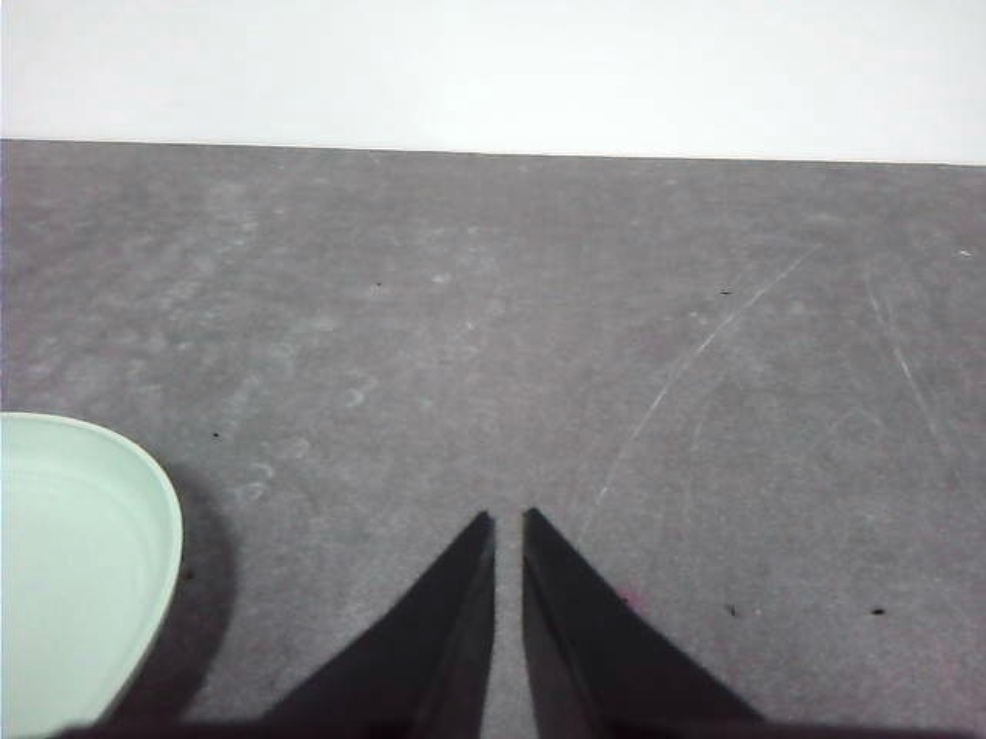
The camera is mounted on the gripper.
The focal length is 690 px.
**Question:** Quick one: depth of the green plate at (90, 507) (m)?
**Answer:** 0.272

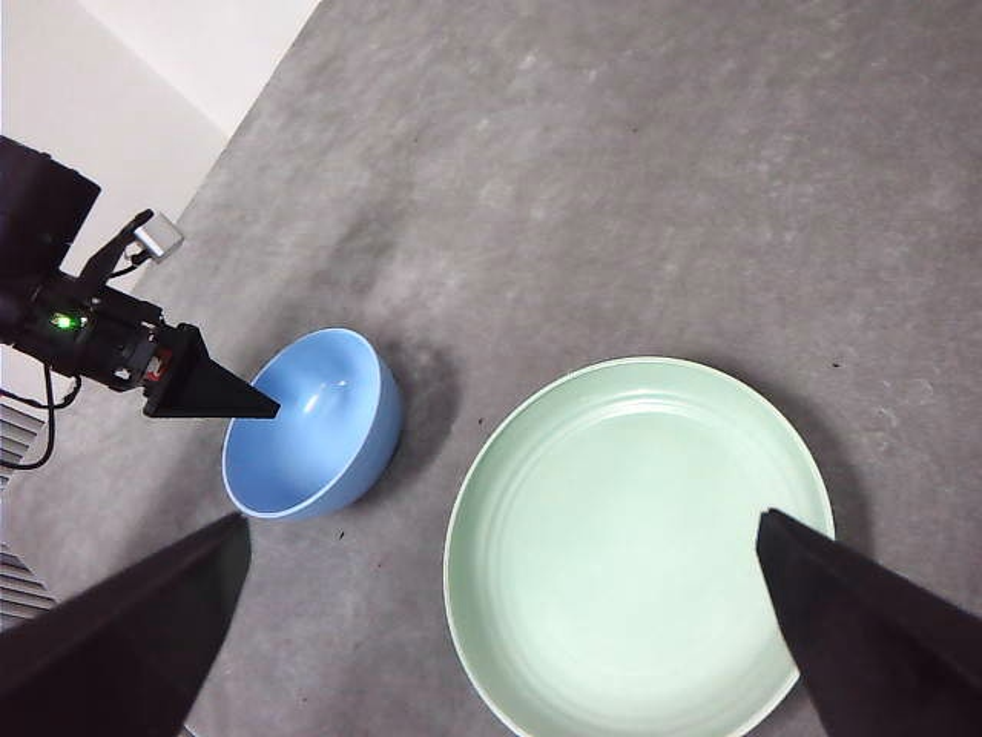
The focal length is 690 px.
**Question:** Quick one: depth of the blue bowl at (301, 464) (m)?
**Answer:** 0.494

